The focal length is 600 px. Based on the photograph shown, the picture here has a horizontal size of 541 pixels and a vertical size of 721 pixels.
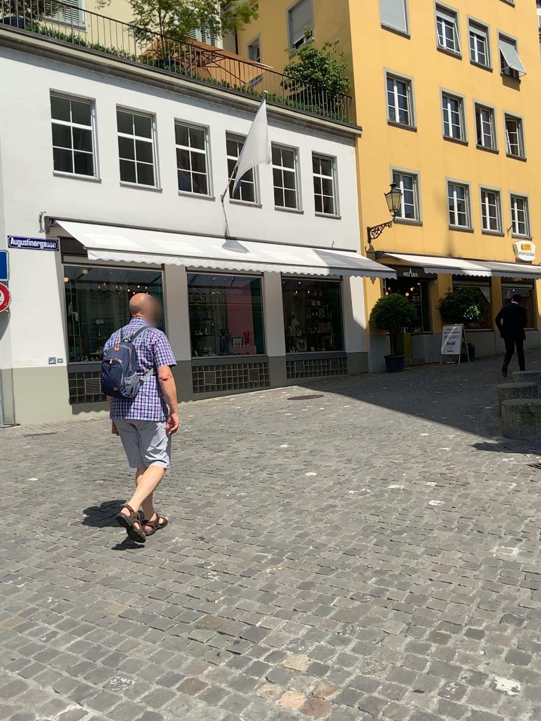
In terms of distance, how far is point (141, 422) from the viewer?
159 inches

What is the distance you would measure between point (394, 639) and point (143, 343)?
7.69 ft

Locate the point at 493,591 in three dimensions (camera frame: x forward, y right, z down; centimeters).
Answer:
(298, 110, 116)

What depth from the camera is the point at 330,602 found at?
2926 mm

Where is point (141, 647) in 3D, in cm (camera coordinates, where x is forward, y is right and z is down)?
(261, -57, 126)

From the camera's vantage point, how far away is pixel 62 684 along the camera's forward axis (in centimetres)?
239

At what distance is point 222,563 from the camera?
3508 mm

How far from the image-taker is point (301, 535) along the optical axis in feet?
12.6

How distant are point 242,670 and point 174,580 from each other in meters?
0.99

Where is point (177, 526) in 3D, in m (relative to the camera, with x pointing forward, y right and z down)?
(4.20, -0.66, 1.18)

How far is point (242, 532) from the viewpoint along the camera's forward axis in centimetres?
397

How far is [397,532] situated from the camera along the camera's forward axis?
12.5 feet

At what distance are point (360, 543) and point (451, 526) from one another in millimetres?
660

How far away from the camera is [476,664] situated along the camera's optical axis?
236cm

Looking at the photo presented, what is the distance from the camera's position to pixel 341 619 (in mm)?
2760
